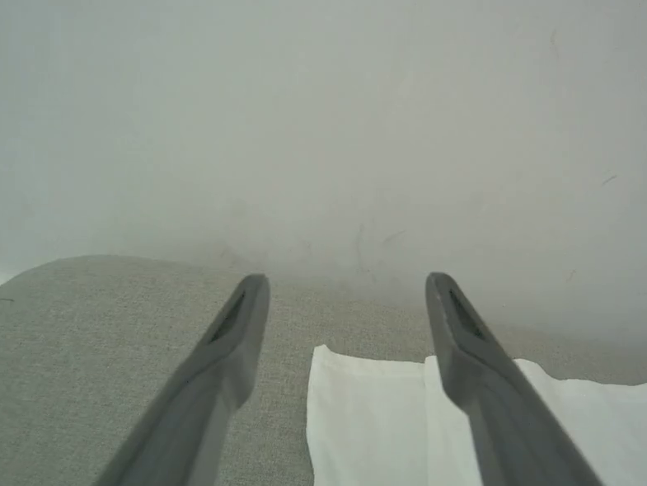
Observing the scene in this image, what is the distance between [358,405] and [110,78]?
377 millimetres

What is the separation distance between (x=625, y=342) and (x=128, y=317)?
604 mm

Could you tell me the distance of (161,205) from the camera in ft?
1.603

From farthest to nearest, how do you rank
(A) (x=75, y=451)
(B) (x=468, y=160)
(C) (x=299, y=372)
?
1. (B) (x=468, y=160)
2. (C) (x=299, y=372)
3. (A) (x=75, y=451)

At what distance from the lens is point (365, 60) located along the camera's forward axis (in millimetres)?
360

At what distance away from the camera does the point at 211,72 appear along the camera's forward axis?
385mm

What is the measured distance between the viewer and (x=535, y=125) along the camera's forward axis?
373mm

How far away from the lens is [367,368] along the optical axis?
1.018ft

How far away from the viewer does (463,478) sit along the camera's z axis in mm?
241

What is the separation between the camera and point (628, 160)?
37.9 centimetres

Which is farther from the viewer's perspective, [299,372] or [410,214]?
[410,214]

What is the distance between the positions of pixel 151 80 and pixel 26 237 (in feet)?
0.947

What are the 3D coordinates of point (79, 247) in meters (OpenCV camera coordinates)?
(-0.310, 0.006, 0.539)

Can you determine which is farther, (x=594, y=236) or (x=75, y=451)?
(x=594, y=236)

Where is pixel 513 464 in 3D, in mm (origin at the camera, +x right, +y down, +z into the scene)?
(30, 35, 61)

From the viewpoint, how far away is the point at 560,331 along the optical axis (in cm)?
52.1

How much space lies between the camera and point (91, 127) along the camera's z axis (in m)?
0.436

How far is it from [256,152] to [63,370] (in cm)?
25.4

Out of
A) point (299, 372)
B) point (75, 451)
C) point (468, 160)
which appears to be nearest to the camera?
point (75, 451)

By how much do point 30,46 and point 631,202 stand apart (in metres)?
0.631

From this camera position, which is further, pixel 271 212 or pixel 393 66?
pixel 271 212

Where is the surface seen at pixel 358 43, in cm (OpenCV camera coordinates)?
(3.0, -17.9, 35.2)

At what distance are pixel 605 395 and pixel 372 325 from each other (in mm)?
196
